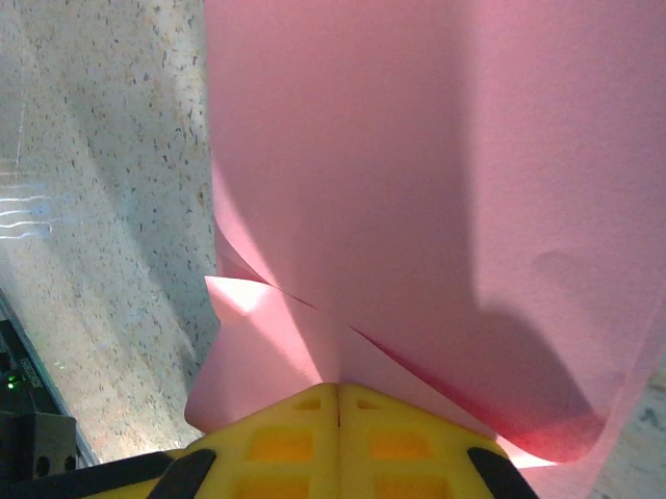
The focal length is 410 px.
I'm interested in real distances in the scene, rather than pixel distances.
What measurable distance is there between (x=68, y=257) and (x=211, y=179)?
6.36 inches

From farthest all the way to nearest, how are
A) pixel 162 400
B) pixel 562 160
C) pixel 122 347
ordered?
pixel 122 347
pixel 162 400
pixel 562 160

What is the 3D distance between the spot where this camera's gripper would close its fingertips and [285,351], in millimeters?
21

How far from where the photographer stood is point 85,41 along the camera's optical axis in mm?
158

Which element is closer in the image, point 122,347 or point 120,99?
point 120,99

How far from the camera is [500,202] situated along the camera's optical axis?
6.3 cm

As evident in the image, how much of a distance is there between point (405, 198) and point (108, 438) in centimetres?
24.9

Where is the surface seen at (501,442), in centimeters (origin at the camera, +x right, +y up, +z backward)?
(2.8, -3.2, -6.9)

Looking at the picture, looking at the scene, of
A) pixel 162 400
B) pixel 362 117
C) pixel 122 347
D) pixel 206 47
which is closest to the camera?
pixel 362 117

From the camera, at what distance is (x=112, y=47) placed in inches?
5.63

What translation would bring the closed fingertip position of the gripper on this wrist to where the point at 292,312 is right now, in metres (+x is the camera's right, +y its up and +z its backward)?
(-0.012, 0.020, -0.008)

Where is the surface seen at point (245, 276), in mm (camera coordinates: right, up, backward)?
(-25, -6, -112)

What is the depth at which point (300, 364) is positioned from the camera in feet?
0.335

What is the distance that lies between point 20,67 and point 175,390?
20.2 centimetres

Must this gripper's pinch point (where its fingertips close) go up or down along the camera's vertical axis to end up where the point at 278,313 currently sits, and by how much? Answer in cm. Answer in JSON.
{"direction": "up", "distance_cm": 1.9}

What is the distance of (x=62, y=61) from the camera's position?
0.586ft

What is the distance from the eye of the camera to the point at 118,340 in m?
0.194

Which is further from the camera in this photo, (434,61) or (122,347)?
(122,347)

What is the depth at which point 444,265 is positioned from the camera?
71mm

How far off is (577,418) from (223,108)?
10.1 cm

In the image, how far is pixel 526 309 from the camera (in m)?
0.063

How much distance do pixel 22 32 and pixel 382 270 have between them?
0.244m

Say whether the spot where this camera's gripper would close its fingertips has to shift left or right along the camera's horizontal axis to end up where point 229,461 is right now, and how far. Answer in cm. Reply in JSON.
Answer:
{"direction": "left", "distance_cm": 1.7}

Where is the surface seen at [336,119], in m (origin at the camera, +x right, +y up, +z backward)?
(0.000, 0.027, -0.082)

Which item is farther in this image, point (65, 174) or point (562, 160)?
point (65, 174)

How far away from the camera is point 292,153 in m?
0.091
